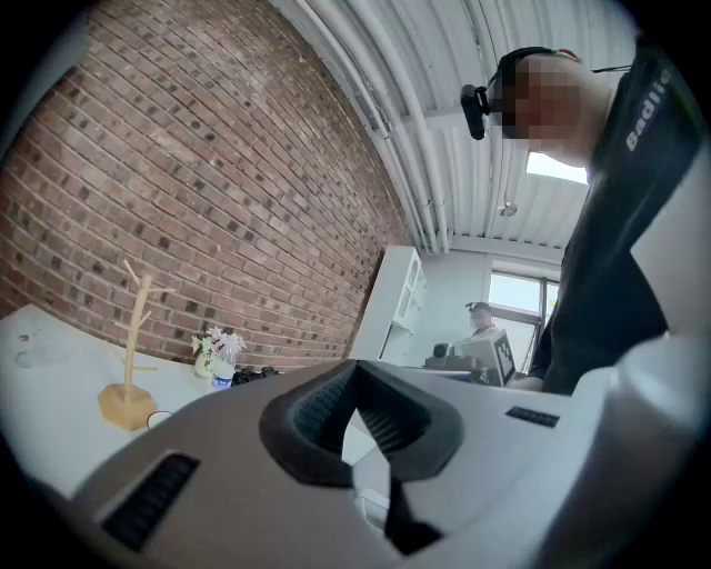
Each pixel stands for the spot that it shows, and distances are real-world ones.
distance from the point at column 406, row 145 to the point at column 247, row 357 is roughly 180 cm
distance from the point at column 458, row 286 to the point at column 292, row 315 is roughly 238 cm
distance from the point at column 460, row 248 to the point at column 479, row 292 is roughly 76 cm
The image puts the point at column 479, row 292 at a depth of 212 cm.
